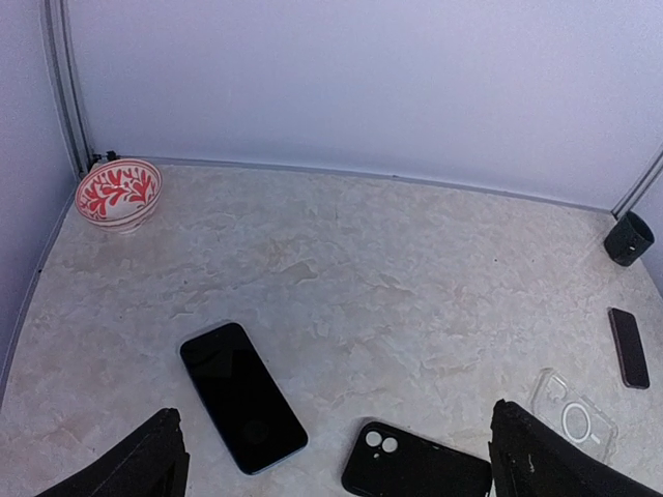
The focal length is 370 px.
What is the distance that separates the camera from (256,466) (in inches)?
11.08

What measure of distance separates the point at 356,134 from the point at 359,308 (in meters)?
0.284

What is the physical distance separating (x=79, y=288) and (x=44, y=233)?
16.0 centimetres

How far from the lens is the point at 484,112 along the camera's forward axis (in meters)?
0.536

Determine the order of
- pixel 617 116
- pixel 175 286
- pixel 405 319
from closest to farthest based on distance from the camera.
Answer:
pixel 175 286 < pixel 405 319 < pixel 617 116

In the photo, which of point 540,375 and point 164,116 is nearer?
point 540,375

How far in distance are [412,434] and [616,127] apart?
70.3 cm

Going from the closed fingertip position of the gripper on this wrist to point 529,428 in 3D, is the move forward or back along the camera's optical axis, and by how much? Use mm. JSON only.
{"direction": "back", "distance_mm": 21}

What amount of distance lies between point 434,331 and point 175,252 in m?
0.328

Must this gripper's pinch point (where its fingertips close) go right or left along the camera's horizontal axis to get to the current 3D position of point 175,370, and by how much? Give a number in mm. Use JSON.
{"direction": "left", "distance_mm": 158}

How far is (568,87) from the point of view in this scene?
1.629ft

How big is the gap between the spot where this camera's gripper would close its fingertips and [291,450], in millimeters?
246

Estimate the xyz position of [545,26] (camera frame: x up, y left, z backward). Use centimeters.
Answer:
(33.5, -32.0, -41.4)

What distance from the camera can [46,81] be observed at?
362 mm

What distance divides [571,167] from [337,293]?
0.582m

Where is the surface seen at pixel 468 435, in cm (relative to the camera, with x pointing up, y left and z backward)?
(-19.9, -14.6, -33.9)

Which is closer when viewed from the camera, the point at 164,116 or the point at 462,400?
the point at 462,400

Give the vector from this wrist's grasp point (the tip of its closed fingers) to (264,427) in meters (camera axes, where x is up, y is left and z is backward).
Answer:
(-0.113, 0.064, -0.212)

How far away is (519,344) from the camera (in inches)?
16.87

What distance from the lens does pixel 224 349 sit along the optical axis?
348 millimetres

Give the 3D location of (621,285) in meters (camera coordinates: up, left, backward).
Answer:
(-0.070, -0.561, -0.557)

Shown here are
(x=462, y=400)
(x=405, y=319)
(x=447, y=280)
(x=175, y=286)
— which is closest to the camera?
(x=462, y=400)

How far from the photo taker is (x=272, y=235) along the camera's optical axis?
1.534 ft

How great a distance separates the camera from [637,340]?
46.2 cm

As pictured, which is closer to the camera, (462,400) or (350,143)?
(462,400)

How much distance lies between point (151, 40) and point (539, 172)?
715 millimetres

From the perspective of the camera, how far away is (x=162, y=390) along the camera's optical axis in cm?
31.3
